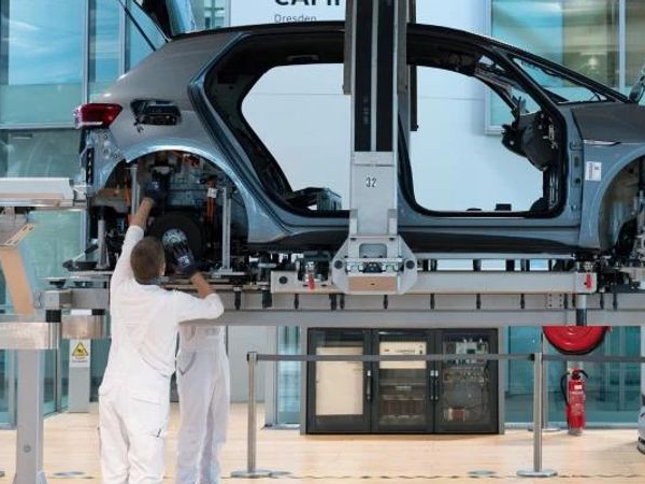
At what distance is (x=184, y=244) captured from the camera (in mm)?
5040

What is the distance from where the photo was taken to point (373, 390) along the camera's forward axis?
10.1 metres

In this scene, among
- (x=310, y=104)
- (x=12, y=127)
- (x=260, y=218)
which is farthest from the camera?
(x=12, y=127)

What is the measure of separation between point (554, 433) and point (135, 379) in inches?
247

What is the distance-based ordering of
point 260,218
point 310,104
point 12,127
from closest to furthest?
point 260,218
point 310,104
point 12,127

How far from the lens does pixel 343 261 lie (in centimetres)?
472

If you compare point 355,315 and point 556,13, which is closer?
point 355,315

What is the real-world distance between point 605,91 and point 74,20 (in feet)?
27.8

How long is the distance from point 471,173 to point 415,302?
5201mm

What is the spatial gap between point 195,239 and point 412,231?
42.1 inches

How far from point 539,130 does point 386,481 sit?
11.4 ft

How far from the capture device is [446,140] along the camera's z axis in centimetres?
1030

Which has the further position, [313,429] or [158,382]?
[313,429]

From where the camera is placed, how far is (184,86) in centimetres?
508

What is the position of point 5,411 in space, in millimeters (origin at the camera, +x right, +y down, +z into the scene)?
(-3689, 1977, 12156)

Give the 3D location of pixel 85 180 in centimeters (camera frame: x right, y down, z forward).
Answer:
(-116, -30, 510)

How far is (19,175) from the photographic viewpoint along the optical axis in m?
12.1

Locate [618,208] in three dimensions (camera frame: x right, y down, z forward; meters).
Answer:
(1.50, -0.17, 5.12)

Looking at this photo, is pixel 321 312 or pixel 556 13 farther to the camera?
pixel 556 13

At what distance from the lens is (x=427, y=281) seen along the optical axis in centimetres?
486

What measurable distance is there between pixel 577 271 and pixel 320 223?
1.28 m

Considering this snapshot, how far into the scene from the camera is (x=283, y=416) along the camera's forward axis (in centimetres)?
1112

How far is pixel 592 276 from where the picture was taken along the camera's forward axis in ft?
15.9
